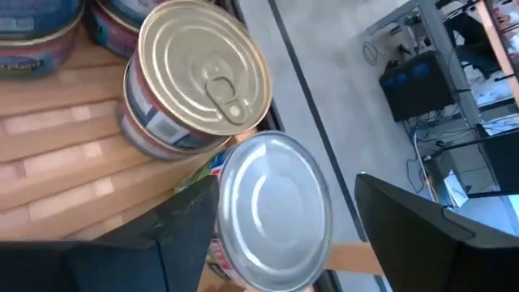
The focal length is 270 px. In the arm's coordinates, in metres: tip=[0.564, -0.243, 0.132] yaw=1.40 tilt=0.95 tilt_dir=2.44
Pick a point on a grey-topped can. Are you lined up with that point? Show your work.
Grey-topped can: at (272, 212)
Going straight down, the gripper lands at: (249, 202)
Error right in the picture ≈ 0.015 m
Error up in the picture ≈ -0.003 m
Picture right, in the arm's axes = (cos(yaw), sin(yaw)) = (cos(1.40), sin(1.40)) = (0.170, 0.985)
Picture up, in the arm's axes = (-sin(yaw), cos(yaw)) = (-0.985, 0.170)
Move = error right × picture right + error up × picture up = 0.015 × (0.170, 0.985) + (-0.003) × (-0.985, 0.170) = (0.006, 0.014) m
Target = tip + move = (0.564, -0.243) + (0.006, 0.014) = (0.570, -0.229) m
Length of the move = √(0.006² + 0.014²) = 0.015 m
Lined up (within 0.02 m)? 0.015 < 0.02, so yes
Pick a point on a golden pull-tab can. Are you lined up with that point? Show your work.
Golden pull-tab can: at (203, 74)
Going straight down, the gripper lands at: (249, 202)
Error right in the picture ≈ -0.026 m
Error up in the picture ≈ 0.073 m
Picture right, in the arm's axes = (cos(yaw), sin(yaw)) = (cos(1.40), sin(1.40)) = (0.170, 0.985)
Picture up, in the arm's axes = (-sin(yaw), cos(yaw)) = (-0.985, 0.170)
Move = error right × picture right + error up × picture up = -0.026 × (0.170, 0.985) + 0.073 × (-0.985, 0.170) = (-0.076, -0.013) m
Target = tip + move = (0.564, -0.243) + (-0.076, -0.013) = (0.488, -0.256) m
Length of the move = √((-0.076)² + (-0.013)²) = 0.077 m
Lined up (within 0.02 m)? 0.077 ≥ 0.02, so no
